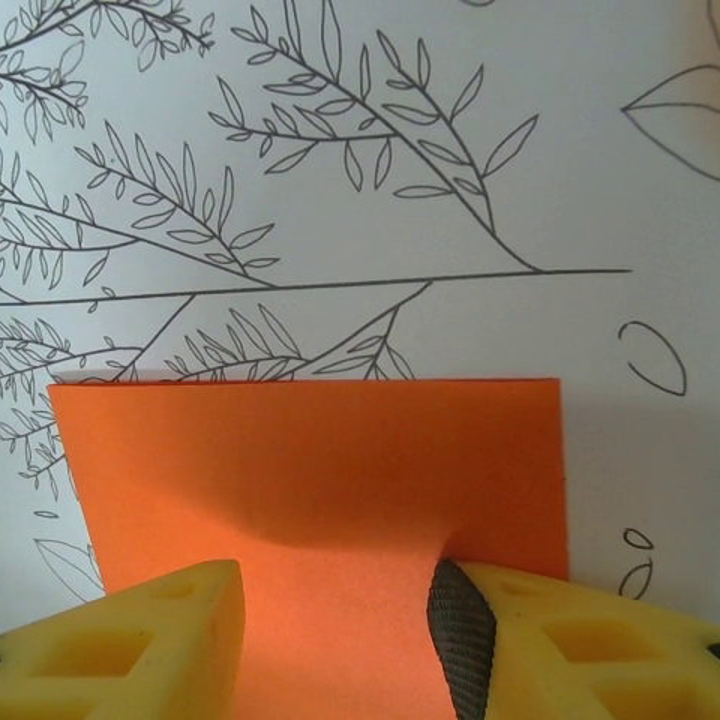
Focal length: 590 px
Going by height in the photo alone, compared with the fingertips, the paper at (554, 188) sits higher.
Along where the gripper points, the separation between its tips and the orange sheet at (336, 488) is 0.7 centimeters.
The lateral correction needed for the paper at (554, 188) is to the right.
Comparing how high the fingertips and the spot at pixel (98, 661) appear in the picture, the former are higher.
